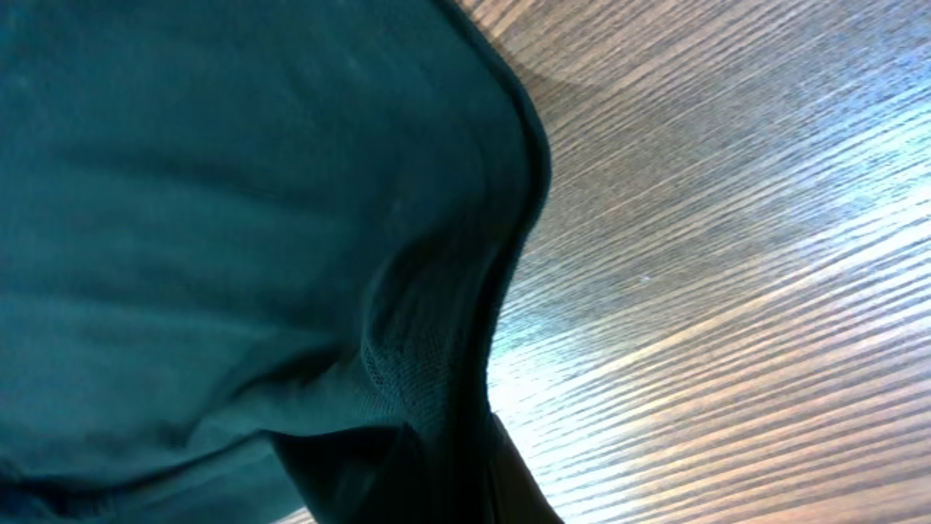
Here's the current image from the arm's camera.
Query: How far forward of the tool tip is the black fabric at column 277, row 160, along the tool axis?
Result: 97mm.
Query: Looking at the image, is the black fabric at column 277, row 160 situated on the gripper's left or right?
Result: Left.
